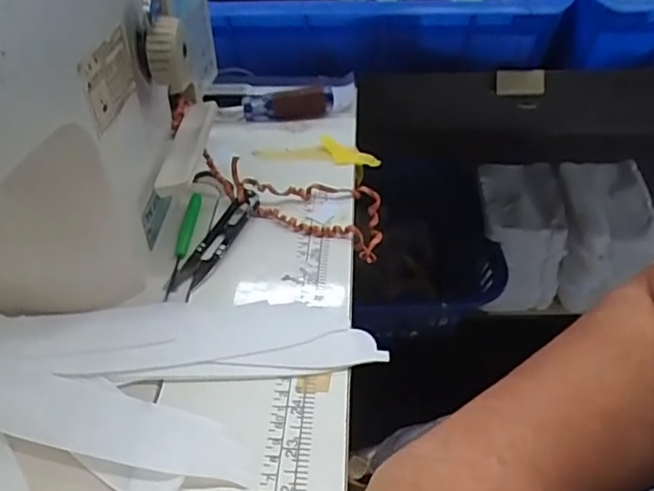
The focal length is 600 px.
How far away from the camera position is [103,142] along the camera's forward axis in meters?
0.326

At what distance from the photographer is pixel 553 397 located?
287 millimetres

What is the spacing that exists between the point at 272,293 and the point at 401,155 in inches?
27.58

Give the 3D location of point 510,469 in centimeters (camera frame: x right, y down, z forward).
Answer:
(7.8, 9.5, 25.2)

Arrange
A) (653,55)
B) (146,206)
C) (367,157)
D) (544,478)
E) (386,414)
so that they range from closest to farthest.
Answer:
(544,478) < (146,206) < (367,157) < (653,55) < (386,414)

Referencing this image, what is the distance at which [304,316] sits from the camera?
0.374 meters

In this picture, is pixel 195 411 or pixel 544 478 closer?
pixel 544 478

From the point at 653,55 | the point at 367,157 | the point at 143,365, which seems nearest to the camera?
the point at 143,365

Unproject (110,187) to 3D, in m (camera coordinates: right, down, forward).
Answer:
(-0.123, -0.033, 0.338)

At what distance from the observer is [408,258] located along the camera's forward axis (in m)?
1.082

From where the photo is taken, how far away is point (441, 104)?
0.735 metres

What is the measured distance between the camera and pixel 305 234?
43.8 centimetres

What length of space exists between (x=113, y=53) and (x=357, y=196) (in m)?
0.219

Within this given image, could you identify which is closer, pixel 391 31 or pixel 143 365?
pixel 143 365

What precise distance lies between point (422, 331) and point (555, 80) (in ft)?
1.521

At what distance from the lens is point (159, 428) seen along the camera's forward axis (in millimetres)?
316

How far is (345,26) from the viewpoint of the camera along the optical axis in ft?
2.095

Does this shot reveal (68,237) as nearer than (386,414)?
Yes

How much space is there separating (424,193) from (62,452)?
91.1cm

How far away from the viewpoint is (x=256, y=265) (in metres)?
0.410

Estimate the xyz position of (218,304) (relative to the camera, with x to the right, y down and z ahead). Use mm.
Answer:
(-70, 38, 382)

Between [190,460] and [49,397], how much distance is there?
0.292 feet

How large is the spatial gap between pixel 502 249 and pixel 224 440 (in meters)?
0.738
